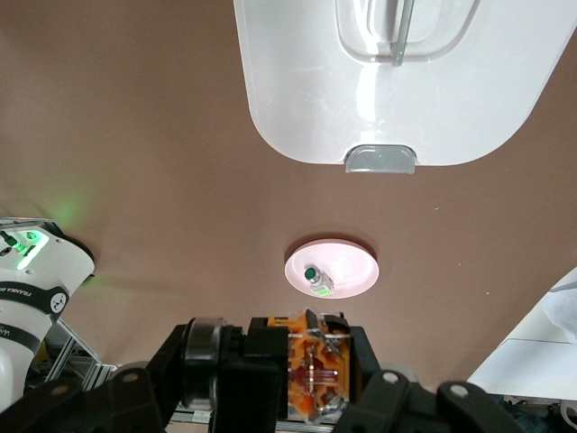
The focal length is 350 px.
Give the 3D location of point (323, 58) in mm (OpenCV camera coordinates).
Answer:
(24, -123, 265)

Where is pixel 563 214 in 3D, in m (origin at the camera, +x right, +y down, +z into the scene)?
(0.437, -0.010, 0.557)

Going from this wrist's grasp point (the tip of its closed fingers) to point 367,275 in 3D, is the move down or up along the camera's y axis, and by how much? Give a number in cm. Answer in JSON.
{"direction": "down", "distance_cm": 4.8}

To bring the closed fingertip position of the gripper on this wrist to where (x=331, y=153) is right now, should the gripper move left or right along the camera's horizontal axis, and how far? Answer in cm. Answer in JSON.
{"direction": "right", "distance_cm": 4.7}

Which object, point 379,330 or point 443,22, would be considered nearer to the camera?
point 443,22

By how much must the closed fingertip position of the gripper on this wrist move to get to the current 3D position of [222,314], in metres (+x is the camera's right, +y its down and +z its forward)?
(-0.164, 0.174, 0.714)

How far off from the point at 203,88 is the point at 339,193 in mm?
254

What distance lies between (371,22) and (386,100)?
6.1 cm

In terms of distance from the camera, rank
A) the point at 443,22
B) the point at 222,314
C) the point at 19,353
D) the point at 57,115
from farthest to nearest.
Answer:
the point at 222,314 → the point at 19,353 → the point at 57,115 → the point at 443,22

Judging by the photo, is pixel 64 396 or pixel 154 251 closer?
pixel 64 396

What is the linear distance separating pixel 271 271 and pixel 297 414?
0.598m

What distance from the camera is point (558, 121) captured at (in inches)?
17.53

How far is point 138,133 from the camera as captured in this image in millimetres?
504

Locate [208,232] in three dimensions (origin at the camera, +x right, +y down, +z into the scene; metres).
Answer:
(-0.154, 0.022, 0.653)

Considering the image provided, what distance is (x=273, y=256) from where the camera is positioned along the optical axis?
69.2cm

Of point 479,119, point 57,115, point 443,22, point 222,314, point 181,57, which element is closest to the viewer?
point 443,22

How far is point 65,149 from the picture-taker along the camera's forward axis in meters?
0.534

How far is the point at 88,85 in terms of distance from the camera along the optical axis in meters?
0.455

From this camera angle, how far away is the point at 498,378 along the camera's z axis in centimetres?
105.6

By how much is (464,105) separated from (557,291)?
0.634 m

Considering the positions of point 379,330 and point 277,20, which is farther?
point 379,330

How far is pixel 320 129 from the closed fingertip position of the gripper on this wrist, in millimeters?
205

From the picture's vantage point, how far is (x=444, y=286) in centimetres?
72.4

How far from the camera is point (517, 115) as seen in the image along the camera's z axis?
28.5 cm

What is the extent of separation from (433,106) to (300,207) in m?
0.327

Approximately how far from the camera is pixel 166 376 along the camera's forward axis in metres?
0.122

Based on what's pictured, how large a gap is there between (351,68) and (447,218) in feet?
1.306
